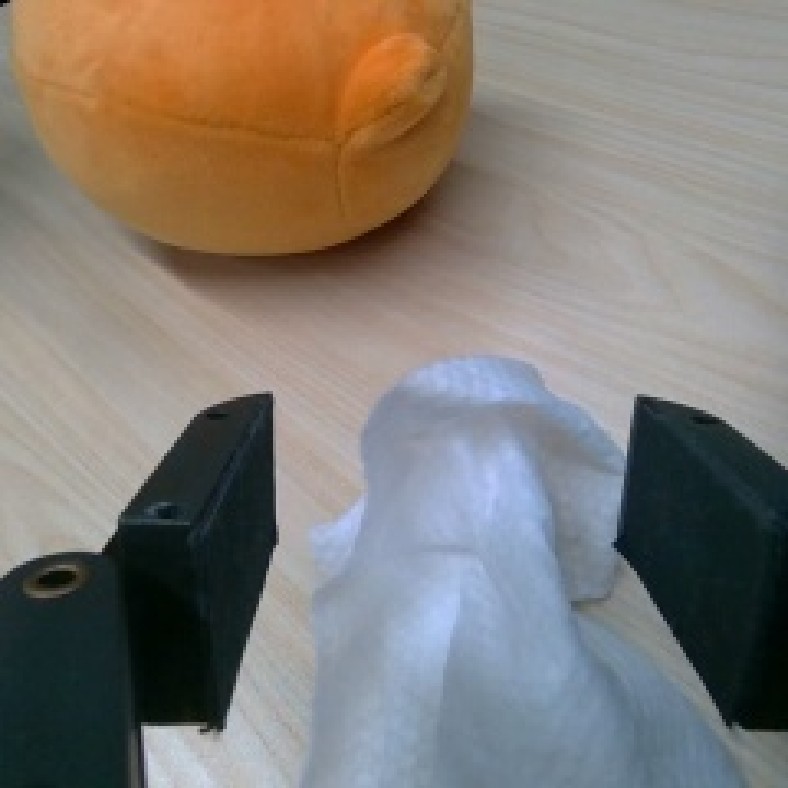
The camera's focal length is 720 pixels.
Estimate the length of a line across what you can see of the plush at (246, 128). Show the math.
True size ≈ 12.9 cm
Endpoints: (34, 128), (461, 128)
Size in pixels = 461 - 34 = 427 px
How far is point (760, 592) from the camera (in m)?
0.071
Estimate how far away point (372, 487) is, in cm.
14.3
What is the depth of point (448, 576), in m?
0.128
